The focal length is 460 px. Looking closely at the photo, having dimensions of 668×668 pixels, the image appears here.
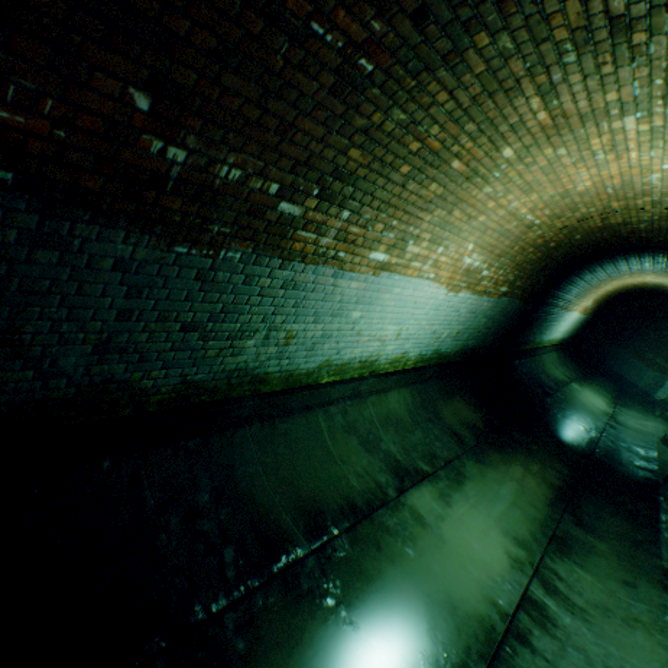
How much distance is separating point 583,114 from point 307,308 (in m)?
2.83

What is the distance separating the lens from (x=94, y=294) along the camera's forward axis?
8.70 ft

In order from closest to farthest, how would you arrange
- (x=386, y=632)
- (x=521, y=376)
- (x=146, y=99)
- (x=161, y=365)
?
(x=146, y=99), (x=161, y=365), (x=386, y=632), (x=521, y=376)

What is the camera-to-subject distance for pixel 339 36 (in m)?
2.42

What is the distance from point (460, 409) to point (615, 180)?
16.1 ft

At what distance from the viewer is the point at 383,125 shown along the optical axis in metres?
3.27

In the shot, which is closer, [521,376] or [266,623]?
[266,623]

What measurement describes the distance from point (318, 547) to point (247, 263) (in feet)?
9.08

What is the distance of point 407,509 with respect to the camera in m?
5.85

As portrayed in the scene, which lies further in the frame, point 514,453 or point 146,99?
point 514,453

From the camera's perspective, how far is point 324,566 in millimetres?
4371

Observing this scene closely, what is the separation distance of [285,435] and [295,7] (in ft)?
13.1

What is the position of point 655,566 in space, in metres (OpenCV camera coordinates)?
(4.64, 3.38, 7.23)

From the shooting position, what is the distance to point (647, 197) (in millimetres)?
6512

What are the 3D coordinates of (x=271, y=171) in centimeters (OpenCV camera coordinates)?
(-42, -106, 298)

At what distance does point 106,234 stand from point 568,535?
7.66 meters

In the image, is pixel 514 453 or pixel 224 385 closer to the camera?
pixel 224 385

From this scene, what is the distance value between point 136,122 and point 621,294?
2514cm

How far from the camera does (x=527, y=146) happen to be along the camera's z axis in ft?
14.5

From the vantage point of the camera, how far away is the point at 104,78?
1934 mm

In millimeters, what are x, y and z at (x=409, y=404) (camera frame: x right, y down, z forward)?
(1215, 1152, 7805)

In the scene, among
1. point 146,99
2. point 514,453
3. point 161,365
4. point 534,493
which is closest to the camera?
point 146,99

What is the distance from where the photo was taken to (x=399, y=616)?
437 centimetres
